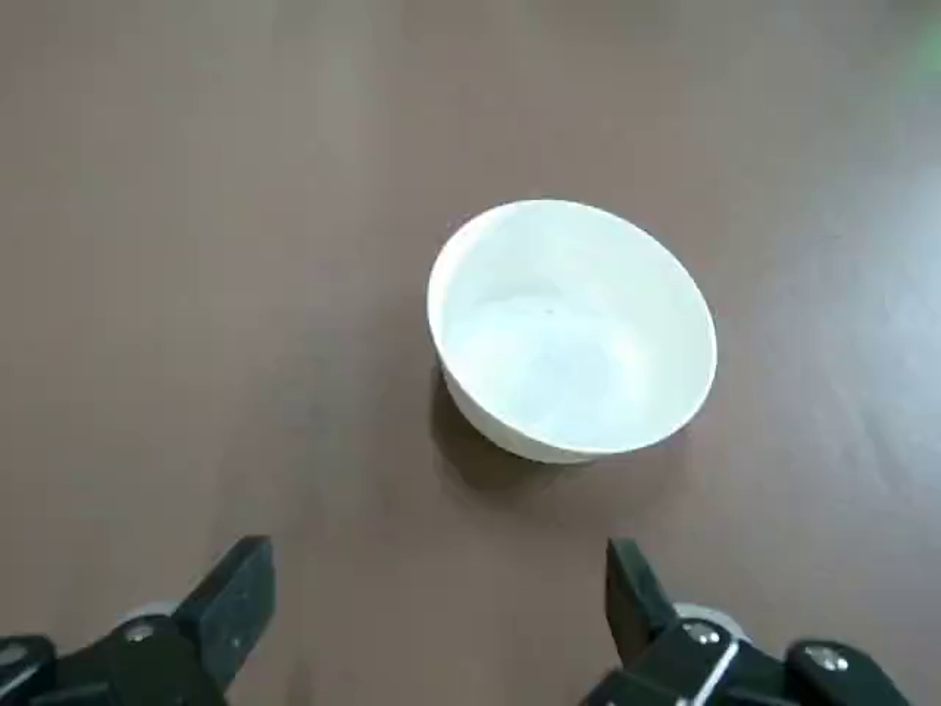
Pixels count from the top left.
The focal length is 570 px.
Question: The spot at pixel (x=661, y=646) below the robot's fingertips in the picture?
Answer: Yes.

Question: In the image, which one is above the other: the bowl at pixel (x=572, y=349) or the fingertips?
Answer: The bowl at pixel (x=572, y=349).

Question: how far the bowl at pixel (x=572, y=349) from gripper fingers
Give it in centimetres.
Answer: 12.7 centimetres.

